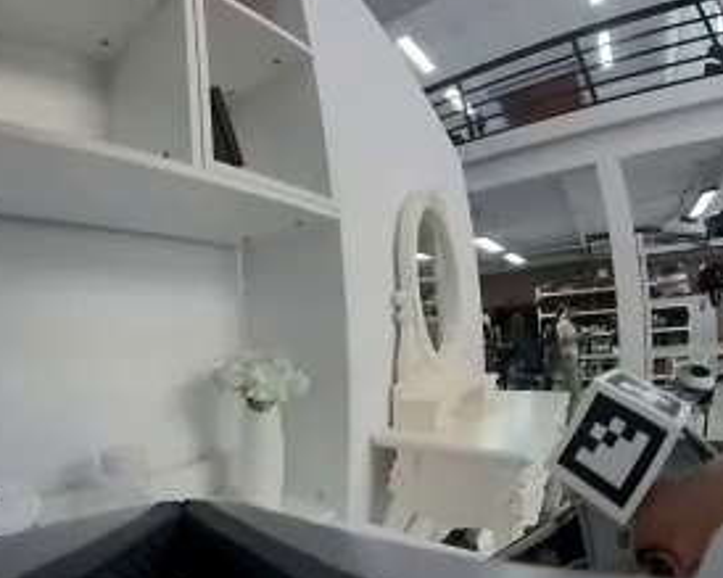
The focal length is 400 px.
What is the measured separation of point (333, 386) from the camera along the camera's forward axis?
668 millimetres

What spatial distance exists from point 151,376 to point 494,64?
490.1 centimetres

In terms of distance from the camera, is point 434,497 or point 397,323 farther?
point 397,323

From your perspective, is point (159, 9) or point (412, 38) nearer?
point (159, 9)

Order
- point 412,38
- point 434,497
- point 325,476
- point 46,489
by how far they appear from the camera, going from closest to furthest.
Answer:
point 46,489 < point 325,476 < point 434,497 < point 412,38

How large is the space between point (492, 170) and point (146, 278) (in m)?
4.210

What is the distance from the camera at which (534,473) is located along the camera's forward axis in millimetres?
1049

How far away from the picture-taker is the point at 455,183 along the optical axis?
2.322m

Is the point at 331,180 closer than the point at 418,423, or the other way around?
the point at 331,180

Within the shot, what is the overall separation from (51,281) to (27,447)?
0.831 feet

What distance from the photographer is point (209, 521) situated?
0.288 ft

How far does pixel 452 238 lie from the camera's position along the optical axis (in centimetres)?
185.3

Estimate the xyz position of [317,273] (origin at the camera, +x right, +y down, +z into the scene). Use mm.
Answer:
(-72, -27, 696)

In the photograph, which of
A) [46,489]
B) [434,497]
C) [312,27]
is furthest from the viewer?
[434,497]

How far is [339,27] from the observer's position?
140.5 centimetres

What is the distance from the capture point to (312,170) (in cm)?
69.0

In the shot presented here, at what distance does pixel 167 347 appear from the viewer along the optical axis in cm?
62.4

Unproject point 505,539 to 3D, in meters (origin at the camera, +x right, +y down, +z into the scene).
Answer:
(0.415, 0.621, 0.997)

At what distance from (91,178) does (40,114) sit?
25.4 centimetres

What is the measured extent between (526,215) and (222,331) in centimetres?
582.5

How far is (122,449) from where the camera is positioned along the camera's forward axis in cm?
42.3

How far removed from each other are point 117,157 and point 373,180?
111.9cm

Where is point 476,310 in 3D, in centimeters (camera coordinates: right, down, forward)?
(59.7, 10.5, 221.7)
